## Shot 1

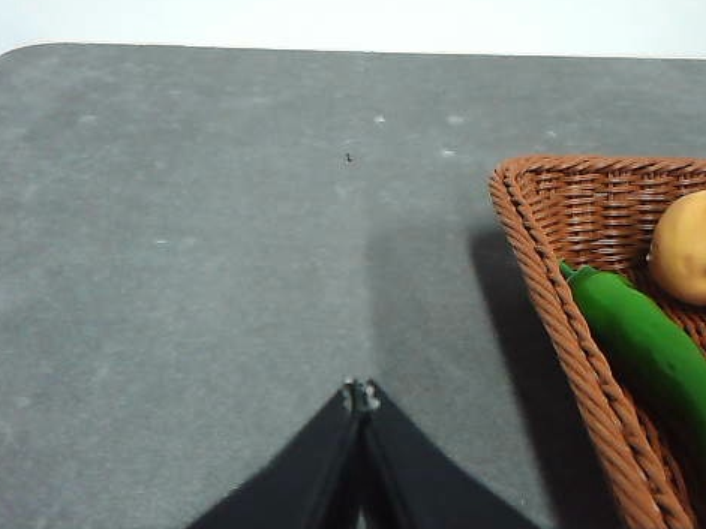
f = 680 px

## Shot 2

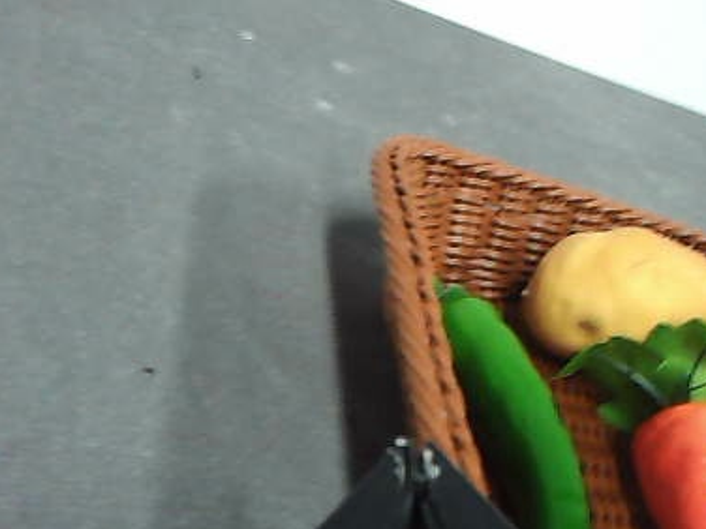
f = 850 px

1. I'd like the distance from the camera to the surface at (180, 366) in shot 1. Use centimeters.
approximately 31.2 centimetres
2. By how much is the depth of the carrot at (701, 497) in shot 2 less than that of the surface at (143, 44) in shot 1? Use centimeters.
45.5 centimetres
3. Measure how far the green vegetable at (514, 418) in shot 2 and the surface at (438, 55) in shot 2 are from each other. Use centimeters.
approximately 45.5 centimetres
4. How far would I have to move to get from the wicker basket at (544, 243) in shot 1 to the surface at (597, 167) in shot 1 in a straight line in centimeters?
approximately 10.0 centimetres
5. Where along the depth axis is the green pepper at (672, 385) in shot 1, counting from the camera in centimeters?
approximately 26.1 centimetres
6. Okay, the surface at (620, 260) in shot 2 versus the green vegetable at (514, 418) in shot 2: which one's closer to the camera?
the green vegetable at (514, 418) in shot 2
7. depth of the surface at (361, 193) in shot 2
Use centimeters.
approximately 45.2 centimetres
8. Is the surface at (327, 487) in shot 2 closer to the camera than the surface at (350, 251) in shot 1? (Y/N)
Y
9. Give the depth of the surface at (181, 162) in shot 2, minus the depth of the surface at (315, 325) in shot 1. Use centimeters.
7.0 centimetres
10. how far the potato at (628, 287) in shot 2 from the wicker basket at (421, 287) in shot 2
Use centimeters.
approximately 10.7 centimetres
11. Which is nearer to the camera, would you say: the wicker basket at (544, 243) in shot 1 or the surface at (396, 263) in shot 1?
the wicker basket at (544, 243) in shot 1
